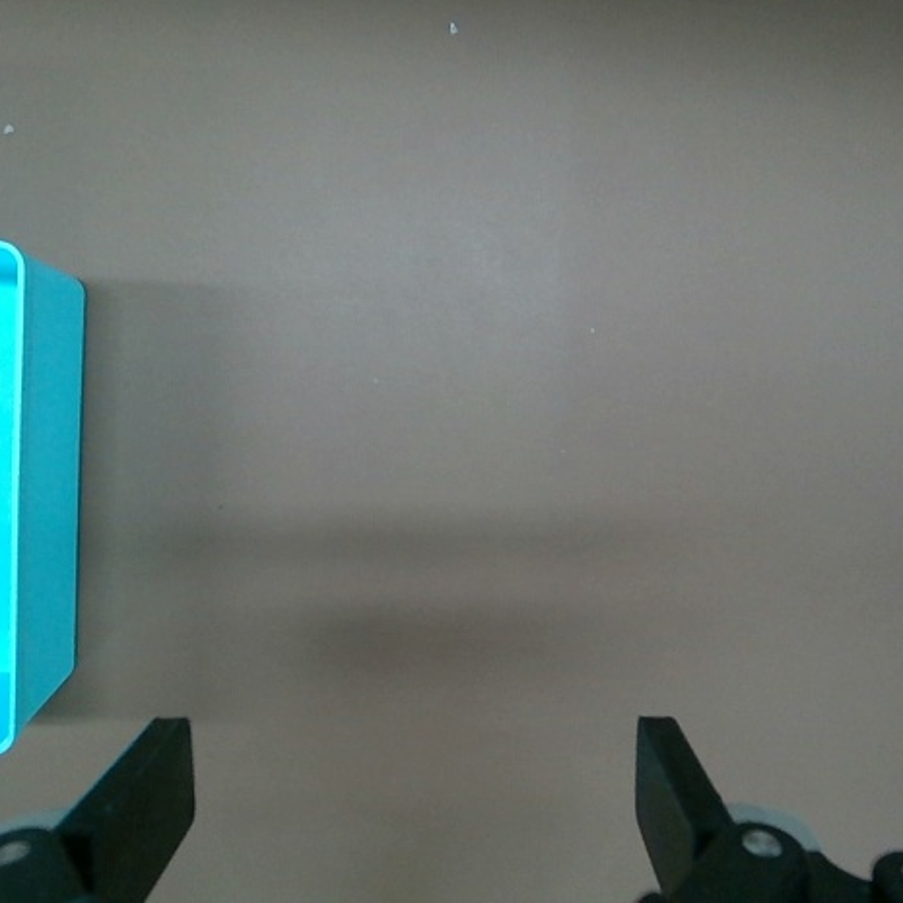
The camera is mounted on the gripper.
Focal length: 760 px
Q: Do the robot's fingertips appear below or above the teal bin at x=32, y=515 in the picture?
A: Below
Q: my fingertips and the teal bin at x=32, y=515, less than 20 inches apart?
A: Yes
